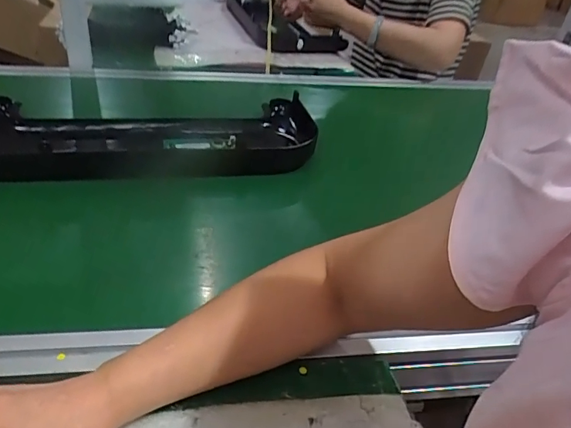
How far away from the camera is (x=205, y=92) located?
90.7 cm

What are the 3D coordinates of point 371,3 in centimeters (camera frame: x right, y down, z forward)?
(20.8, -51.9, 114.9)

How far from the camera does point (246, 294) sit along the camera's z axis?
346 mm

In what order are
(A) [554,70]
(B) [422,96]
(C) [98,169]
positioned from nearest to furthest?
(A) [554,70]
(C) [98,169]
(B) [422,96]

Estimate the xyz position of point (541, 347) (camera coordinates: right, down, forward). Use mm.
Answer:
(112, 59, 210)

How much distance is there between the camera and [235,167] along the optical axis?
0.615 metres

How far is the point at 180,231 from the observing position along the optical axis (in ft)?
1.985

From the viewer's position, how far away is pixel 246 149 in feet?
1.956

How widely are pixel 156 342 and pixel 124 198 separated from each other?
1.010 feet

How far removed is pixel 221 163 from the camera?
600 mm

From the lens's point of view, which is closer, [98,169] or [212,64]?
[98,169]

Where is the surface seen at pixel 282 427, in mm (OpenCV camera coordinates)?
(-3, 155, 334)

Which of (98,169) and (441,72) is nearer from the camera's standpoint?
(98,169)

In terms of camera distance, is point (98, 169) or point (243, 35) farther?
point (243, 35)

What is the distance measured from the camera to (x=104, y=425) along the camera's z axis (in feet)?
0.921

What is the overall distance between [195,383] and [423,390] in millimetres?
249

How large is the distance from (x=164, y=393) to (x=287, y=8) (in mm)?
1011

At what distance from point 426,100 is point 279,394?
0.829 m

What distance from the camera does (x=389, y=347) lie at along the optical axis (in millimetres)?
413

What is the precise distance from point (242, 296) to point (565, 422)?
214 mm

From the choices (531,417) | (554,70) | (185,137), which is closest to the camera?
(531,417)

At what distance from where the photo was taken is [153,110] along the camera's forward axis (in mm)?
912
